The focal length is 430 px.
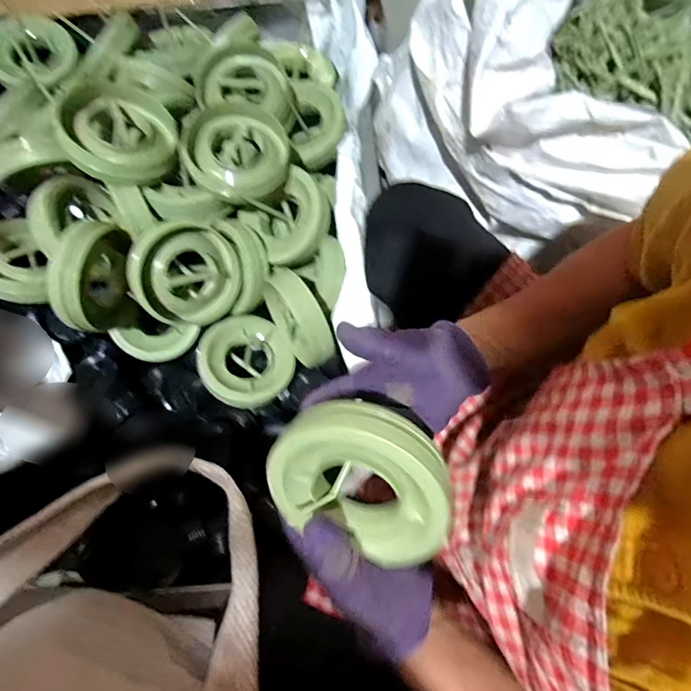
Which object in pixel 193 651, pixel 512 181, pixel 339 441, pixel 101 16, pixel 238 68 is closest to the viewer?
pixel 339 441

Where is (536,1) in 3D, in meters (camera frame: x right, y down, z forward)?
(0.202, -0.363, 0.449)

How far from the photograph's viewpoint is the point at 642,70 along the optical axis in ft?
1.759

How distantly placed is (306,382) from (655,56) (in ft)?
2.040

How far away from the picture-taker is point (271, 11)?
76.7cm

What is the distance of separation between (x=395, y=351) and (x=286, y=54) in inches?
26.38

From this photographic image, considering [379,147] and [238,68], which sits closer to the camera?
[238,68]

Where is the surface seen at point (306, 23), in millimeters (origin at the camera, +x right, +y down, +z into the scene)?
(-70, -577, 762)

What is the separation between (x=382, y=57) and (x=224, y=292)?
0.548m

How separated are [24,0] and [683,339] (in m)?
1.031

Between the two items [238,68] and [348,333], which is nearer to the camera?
[348,333]

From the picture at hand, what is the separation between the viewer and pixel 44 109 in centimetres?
60.2

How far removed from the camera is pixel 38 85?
23.31 inches

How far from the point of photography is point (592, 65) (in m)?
0.582

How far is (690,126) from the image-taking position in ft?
1.848

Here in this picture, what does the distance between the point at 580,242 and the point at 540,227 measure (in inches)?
2.25

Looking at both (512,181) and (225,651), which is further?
(512,181)

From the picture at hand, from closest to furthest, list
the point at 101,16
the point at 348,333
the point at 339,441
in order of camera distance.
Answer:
the point at 339,441 < the point at 348,333 < the point at 101,16

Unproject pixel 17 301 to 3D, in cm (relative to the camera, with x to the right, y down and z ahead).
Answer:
(-41.0, -5.5, 53.3)

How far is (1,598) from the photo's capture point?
0.367m

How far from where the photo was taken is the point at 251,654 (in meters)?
0.352

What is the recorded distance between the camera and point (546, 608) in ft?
0.765

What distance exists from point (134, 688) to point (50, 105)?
715 mm
